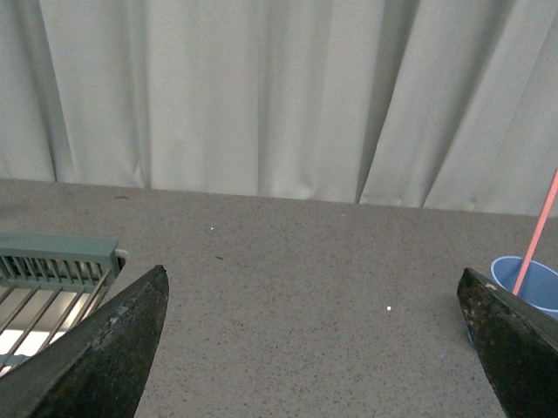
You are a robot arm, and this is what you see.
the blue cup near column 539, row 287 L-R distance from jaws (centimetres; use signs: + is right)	28.9
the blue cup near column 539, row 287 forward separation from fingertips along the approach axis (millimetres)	220
